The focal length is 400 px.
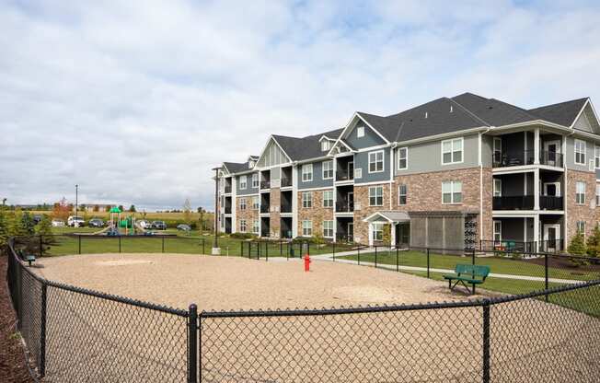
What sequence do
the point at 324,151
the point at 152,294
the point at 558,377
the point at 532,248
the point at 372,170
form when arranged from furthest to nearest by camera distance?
the point at 324,151 > the point at 372,170 > the point at 532,248 > the point at 152,294 > the point at 558,377

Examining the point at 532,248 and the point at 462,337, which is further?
the point at 532,248

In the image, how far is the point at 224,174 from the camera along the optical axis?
64.7 m

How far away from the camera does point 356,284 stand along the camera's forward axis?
15.8 m

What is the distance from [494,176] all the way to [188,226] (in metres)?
61.2

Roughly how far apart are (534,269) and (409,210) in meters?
12.9

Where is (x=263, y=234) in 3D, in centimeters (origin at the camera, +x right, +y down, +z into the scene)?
(-492, 579, 5447)

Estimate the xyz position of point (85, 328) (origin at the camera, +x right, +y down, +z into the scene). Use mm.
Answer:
(-4493, 2857, 8414)

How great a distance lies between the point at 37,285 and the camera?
6684 millimetres

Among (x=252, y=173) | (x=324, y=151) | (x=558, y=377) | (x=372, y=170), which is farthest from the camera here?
(x=252, y=173)

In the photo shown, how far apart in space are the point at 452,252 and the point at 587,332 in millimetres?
22476

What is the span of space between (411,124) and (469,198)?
32.3 feet

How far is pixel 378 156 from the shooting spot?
37188 mm

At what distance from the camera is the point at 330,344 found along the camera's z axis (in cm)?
820

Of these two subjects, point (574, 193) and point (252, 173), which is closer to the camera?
point (574, 193)

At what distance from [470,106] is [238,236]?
1314 inches

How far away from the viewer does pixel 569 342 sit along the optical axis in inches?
324

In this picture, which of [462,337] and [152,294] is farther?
[152,294]

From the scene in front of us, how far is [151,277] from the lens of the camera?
1767 cm

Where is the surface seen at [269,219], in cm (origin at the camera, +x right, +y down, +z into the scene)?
(-417, 380, 5444)

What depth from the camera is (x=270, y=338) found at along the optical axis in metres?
8.70

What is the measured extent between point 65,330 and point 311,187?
124 ft

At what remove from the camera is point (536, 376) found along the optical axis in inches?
250
